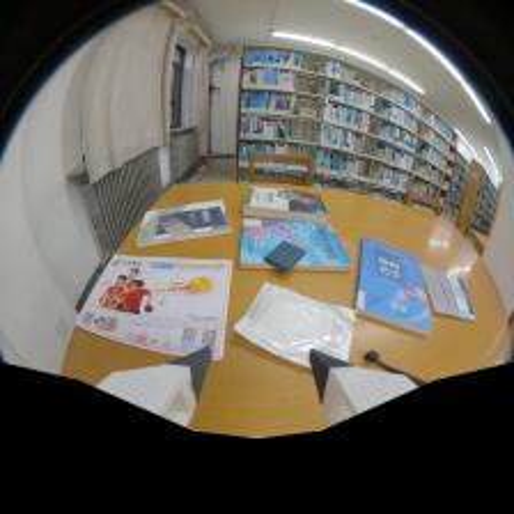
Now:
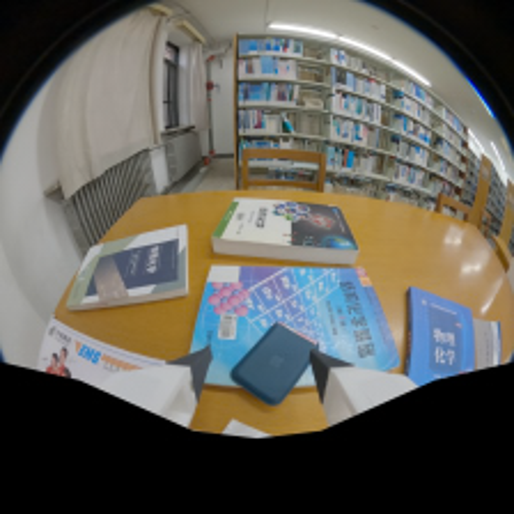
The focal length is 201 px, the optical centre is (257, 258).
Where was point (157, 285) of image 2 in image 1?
[213, 227]
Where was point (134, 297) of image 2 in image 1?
[199, 232]
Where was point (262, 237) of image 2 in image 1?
[272, 206]
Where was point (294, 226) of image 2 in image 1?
[291, 202]
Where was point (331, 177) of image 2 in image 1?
[320, 179]
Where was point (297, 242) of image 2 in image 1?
[292, 209]
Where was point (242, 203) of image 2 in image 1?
[256, 189]
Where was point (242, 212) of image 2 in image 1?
[258, 194]
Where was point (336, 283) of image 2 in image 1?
[314, 229]
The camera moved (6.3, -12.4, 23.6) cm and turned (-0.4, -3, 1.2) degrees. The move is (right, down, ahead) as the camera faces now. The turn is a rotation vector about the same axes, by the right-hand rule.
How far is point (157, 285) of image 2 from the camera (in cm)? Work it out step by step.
Match in image 1: (213, 227)
Lens distortion: too large to triangulate
Depth by eye ≈ 27.5 cm
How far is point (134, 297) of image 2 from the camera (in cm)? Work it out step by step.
Match in image 1: (199, 232)
Lens distortion: too large to triangulate
Depth by eye ≈ 25.9 cm
